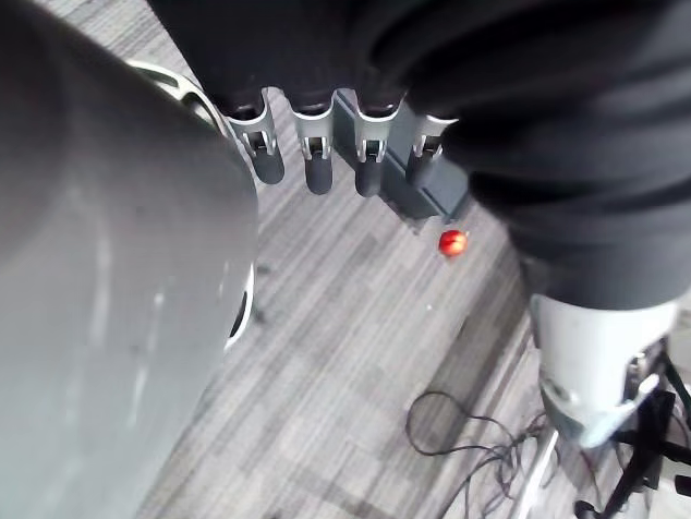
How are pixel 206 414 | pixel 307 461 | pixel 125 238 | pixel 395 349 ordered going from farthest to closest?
pixel 395 349, pixel 307 461, pixel 206 414, pixel 125 238

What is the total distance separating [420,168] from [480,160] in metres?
0.09

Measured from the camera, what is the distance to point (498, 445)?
0.85m

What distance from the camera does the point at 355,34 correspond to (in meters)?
0.06

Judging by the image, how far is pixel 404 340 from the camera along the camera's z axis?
751mm

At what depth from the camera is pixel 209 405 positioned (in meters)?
0.58

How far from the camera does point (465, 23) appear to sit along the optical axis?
5.1 cm

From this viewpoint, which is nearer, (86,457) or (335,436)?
(86,457)

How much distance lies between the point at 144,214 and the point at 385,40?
63mm

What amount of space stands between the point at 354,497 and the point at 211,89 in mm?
805

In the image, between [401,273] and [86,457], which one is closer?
[86,457]

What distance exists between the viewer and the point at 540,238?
0.08 metres

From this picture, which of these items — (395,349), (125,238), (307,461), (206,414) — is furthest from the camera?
(395,349)

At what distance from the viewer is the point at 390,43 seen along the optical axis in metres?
0.06

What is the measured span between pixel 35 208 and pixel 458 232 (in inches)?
31.12

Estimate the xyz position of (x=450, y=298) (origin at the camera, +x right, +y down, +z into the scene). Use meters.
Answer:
(0.260, 0.096, 0.809)

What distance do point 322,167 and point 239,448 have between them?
611 millimetres

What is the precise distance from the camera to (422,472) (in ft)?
2.48

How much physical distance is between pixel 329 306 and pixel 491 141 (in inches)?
25.00

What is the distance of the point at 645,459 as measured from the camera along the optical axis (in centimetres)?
88.8

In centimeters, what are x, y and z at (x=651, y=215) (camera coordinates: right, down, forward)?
(5.7, -0.8, 6.0)

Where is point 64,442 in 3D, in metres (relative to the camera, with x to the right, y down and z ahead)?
(-0.053, 0.035, 0.064)

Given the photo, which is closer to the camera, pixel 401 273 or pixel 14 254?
pixel 14 254
